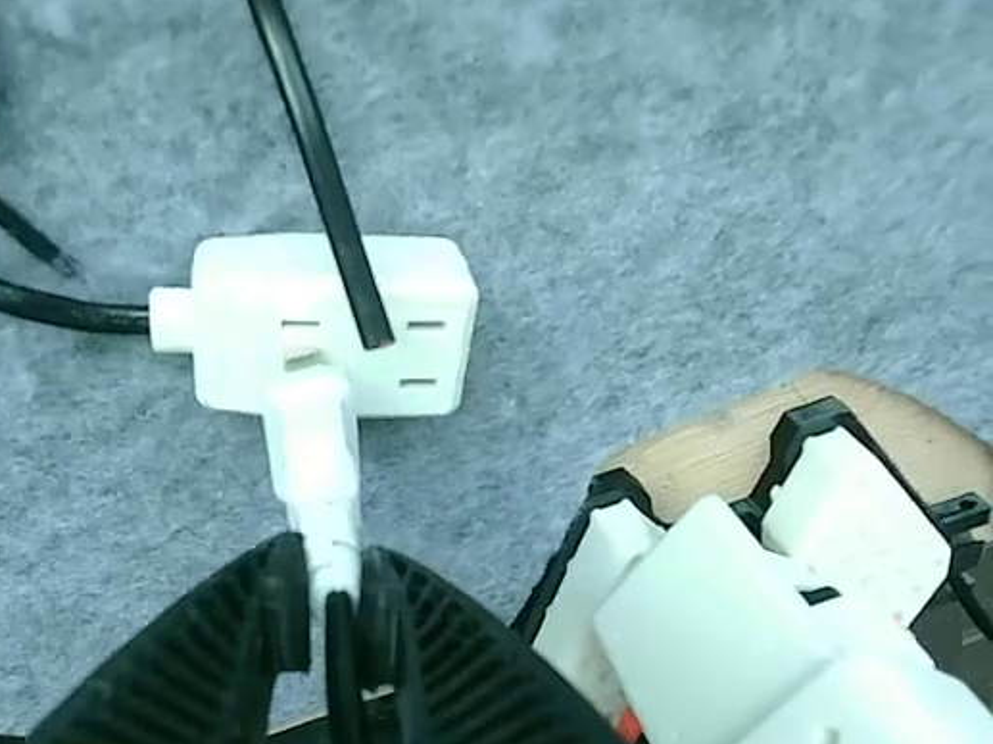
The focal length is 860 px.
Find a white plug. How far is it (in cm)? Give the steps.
Position in the image: (266, 302)
Opposite edges: (149, 319), (472, 329)
Size in the image = sqrt((472 - 149)^2 + (329 - 319)^2) = 323 px
True size ≈ 5.6 cm
Distance from the camera = focal length * true size / size in the image = 860 * 5.6 / 323 = 14.9 cm
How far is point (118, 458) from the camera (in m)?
0.17
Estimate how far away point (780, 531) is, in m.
0.20
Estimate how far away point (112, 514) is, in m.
0.18
